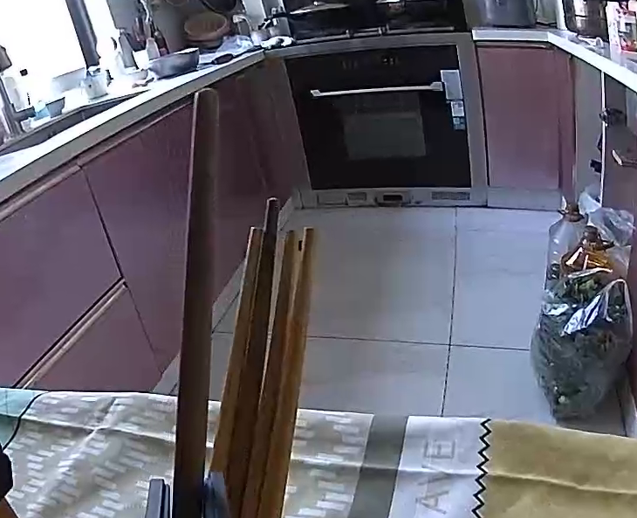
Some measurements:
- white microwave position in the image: Can't see any white microwave.
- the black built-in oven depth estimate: 2.31 m.
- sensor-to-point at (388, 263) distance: 2.05 m.
